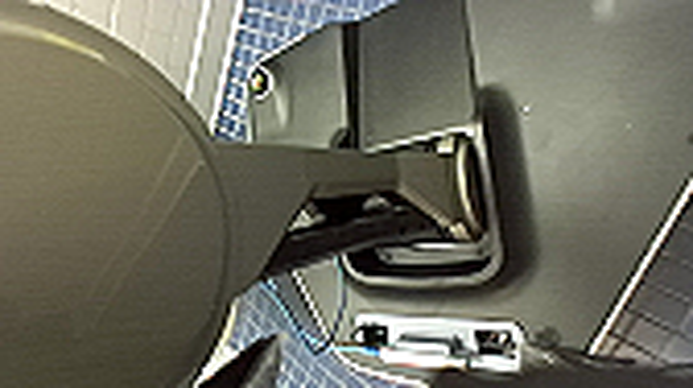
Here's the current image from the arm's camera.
**how far past point 422,183 is point 398,130, depth-wise
In cm, please. Answer in JSON.**
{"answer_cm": 20.8}

**how far away is point 563,282 from point 398,130
In cm, please. Answer in JSON.**
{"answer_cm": 29.1}

**Calculate the distance from point 422,183 to point 575,187. In cm, please. Answer in JSON.**
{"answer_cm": 18.4}

**Give the depth of point 439,175 relative to the camera. In cm, please. Answer in JSON.**
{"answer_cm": 35.7}

**How far is it from point 435,191 over to point 439,175 in cm? Answer in JSON.**
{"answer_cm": 2.0}

**what depth is point 435,191 at
In cm, please. Answer in JSON.**
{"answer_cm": 34.8}

